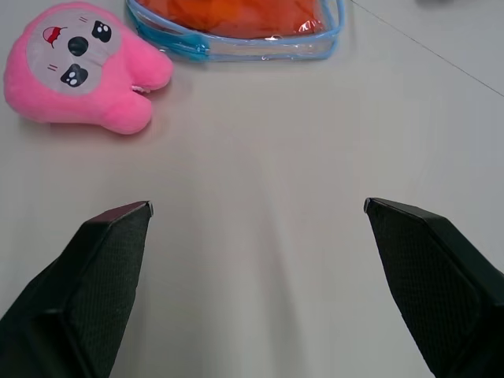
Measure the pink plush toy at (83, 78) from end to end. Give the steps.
Physical size ≈ 7.8 cm
Edge pixels: (62, 122), (114, 16)
Size in the image = √((114 - 62)² + (122 - 16)²) = 118 px
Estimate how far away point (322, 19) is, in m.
0.29
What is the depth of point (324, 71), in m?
0.27
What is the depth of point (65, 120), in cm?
19.0
